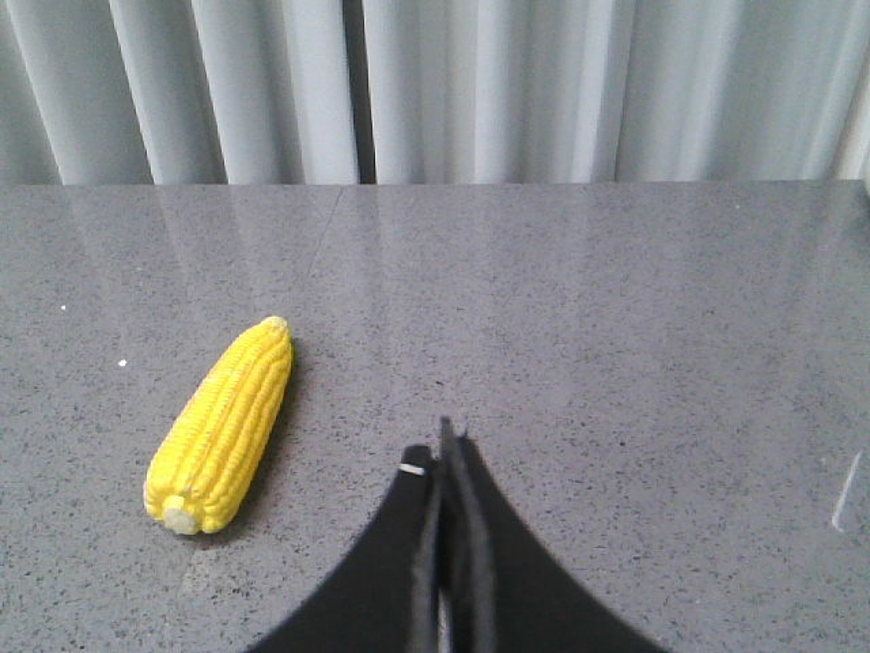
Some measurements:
depth to the corn: 13.4 in
width of the corn in scene: 1.9 in
